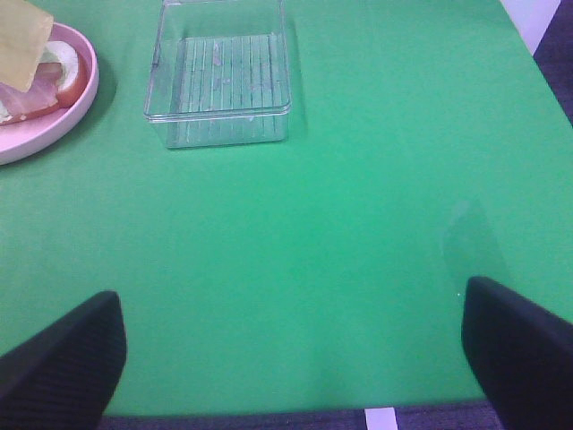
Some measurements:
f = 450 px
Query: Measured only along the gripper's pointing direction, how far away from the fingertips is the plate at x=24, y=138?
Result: ~13.1in.
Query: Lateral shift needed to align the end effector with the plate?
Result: Left 9.7in.
